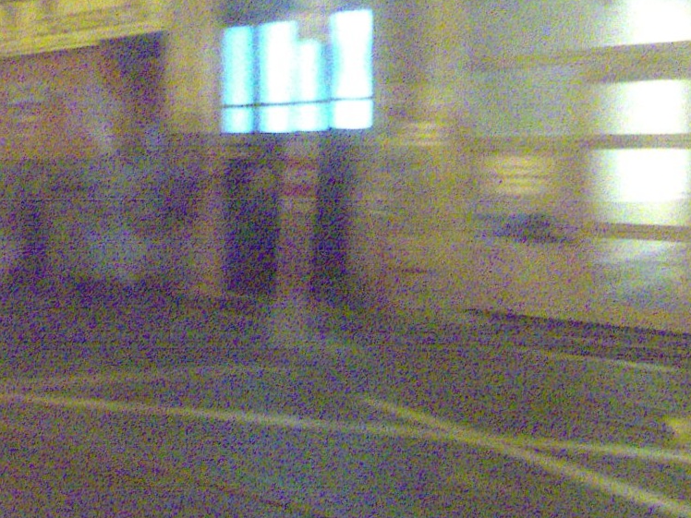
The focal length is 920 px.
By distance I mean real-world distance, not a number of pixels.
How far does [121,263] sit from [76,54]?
305cm

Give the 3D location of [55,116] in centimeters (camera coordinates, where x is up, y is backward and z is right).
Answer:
(166, -1074, -351)

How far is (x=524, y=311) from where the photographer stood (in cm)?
811

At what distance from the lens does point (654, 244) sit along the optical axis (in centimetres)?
750

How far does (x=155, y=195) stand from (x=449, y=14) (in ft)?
11.0

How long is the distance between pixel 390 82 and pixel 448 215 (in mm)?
1222

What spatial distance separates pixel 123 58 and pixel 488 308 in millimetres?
5209

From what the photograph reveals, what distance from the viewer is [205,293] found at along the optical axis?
9487mm

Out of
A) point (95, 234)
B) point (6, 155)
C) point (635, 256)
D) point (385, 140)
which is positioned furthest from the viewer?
point (6, 155)

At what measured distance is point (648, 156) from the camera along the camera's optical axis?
7.57 m

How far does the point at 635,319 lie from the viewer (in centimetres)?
768

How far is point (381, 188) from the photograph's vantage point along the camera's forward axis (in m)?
8.41

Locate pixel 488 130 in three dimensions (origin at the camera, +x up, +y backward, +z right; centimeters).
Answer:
(108, -820, 120)

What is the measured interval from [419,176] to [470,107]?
73 centimetres

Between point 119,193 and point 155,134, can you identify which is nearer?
point 119,193

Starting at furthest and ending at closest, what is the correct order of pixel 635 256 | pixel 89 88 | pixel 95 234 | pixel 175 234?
pixel 89 88 > pixel 175 234 > pixel 95 234 > pixel 635 256

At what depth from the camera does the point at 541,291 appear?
8.06m

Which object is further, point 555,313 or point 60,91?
point 60,91

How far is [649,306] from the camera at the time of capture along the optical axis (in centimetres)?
766

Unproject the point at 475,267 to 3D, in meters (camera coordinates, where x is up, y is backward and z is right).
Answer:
(-0.05, -8.33, 1.08)

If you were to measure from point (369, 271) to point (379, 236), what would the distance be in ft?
1.06

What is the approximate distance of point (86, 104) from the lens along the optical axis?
10484 mm
